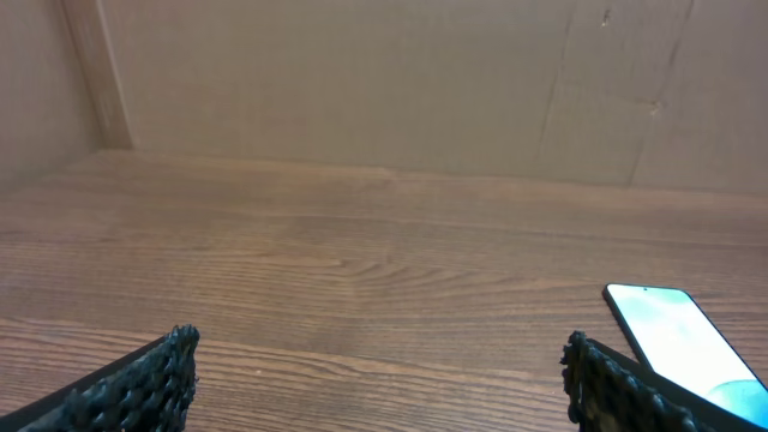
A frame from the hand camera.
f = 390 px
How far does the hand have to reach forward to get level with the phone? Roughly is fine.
6 in

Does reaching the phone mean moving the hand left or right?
Right

